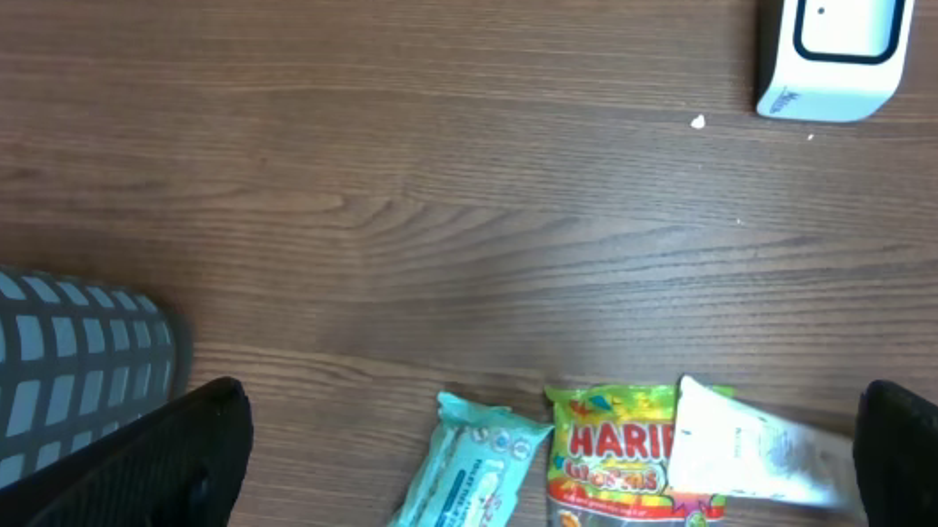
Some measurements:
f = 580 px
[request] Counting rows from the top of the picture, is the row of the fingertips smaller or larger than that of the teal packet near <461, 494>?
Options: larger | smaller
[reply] smaller
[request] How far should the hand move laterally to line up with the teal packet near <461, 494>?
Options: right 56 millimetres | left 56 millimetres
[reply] left 56 millimetres
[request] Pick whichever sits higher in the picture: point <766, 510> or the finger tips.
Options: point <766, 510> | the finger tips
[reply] the finger tips
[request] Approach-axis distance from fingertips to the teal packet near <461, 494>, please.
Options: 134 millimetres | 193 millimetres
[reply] 193 millimetres
